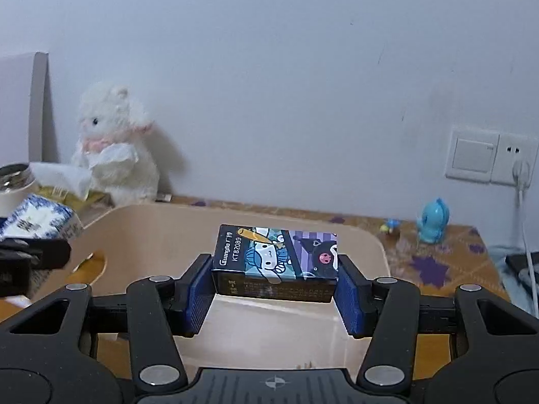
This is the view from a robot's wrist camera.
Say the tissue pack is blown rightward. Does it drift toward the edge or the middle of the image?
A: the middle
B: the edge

A

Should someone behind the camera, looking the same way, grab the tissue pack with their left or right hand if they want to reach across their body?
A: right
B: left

A

